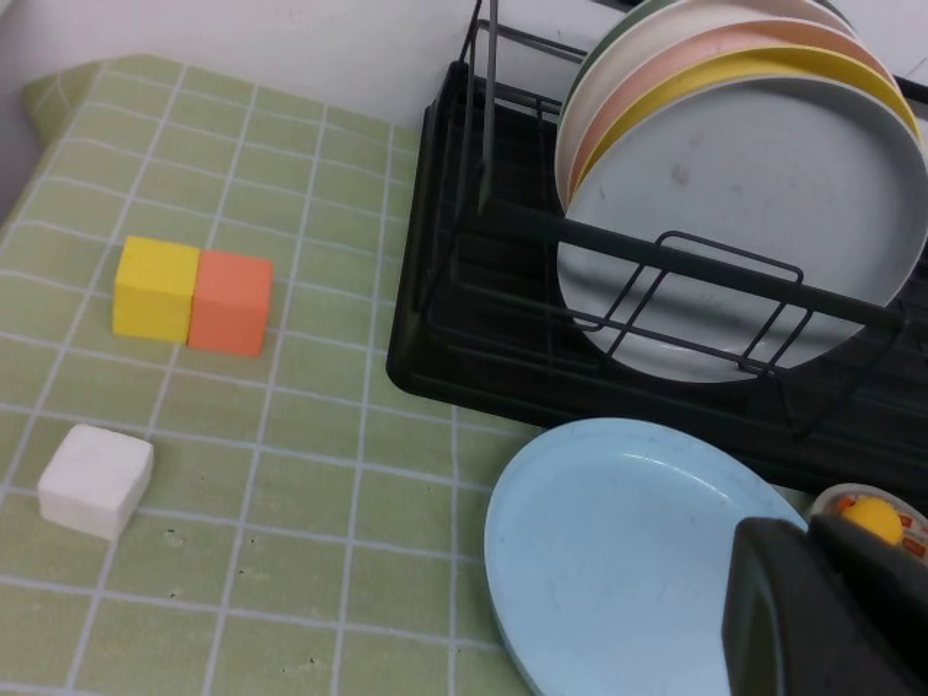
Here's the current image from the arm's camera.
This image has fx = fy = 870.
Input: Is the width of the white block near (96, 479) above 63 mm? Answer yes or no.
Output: no
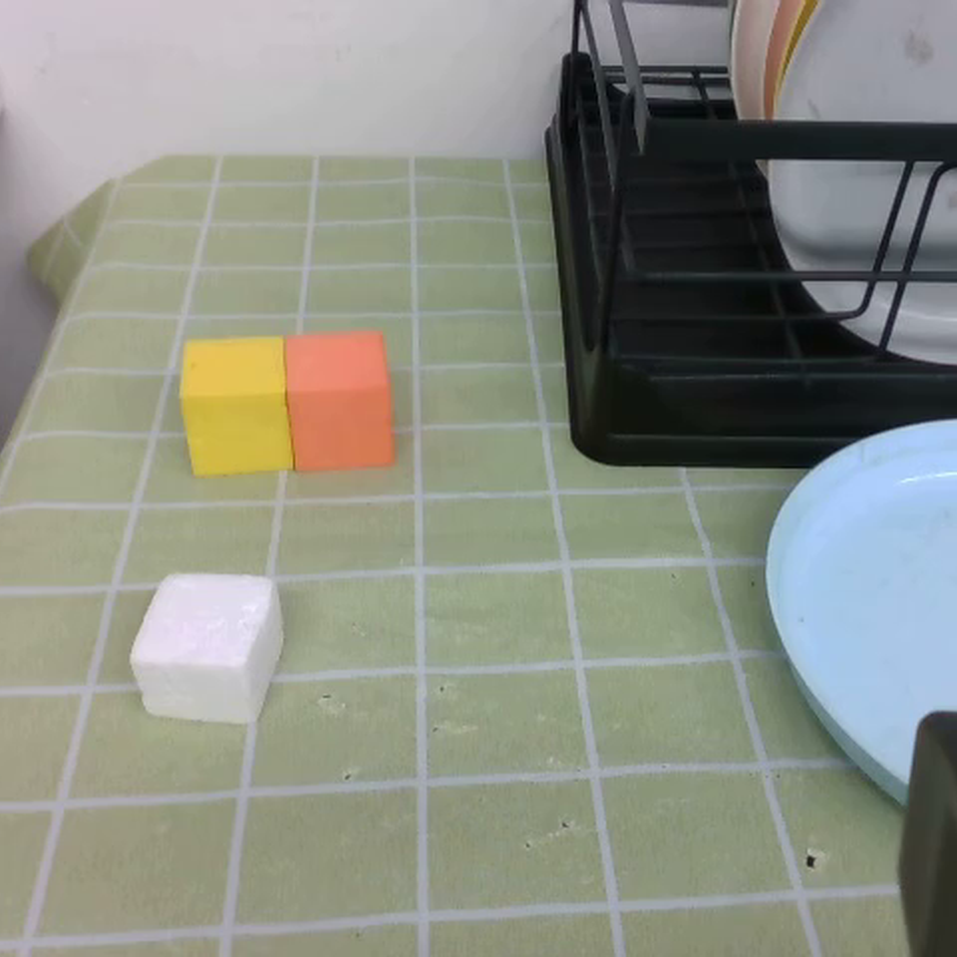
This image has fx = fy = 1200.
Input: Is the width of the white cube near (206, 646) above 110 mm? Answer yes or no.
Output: no
